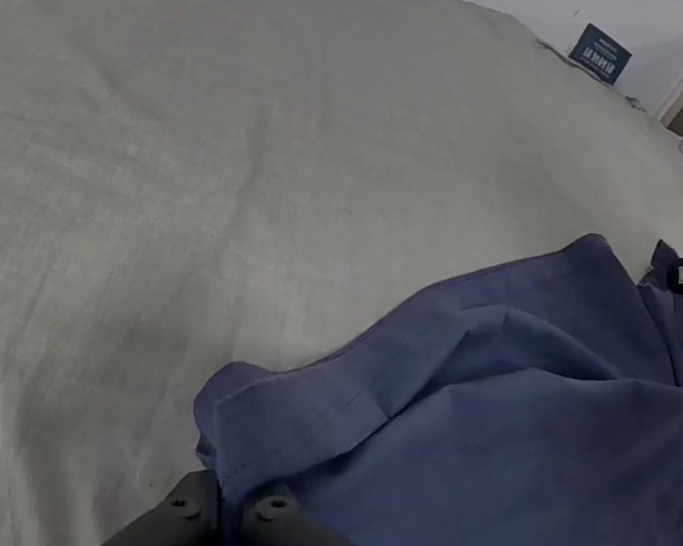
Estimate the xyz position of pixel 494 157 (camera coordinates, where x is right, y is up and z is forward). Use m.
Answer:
(0.149, 0.107, 0.421)

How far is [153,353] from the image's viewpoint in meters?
0.183

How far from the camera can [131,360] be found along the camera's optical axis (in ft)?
0.578

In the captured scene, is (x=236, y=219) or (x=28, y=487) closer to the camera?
(x=28, y=487)

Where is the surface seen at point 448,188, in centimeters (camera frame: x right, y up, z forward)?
(8.5, 6.4, 35.3)

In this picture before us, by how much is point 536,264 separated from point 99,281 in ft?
0.966

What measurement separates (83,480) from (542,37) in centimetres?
130.4

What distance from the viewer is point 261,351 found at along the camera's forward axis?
207 millimetres

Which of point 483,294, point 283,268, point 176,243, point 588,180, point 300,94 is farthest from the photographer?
point 588,180

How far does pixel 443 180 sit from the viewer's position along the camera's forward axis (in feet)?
1.166

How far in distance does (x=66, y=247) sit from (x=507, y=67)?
68.0 centimetres

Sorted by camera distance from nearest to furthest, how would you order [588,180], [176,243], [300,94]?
1. [176,243]
2. [300,94]
3. [588,180]

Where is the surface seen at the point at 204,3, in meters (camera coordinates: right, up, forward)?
(-0.122, 0.267, 0.388)

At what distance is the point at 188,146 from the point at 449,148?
22.9cm

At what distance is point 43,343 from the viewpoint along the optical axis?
16.1cm

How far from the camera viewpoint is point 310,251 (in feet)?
0.838

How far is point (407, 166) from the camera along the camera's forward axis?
13.57 inches

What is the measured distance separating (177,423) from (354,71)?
35.1 centimetres

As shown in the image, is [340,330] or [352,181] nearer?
[340,330]

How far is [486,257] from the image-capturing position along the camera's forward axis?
0.324 meters

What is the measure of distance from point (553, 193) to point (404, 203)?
0.212m

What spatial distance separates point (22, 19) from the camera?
27.4 centimetres

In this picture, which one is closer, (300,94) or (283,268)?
(283,268)
